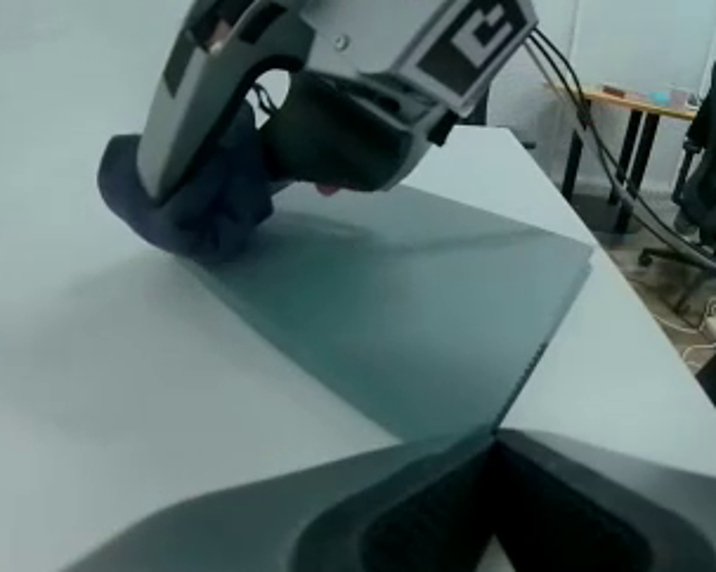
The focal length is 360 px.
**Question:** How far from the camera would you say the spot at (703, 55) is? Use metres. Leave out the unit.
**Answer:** 1.311

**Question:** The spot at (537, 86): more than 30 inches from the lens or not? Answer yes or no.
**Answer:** Yes

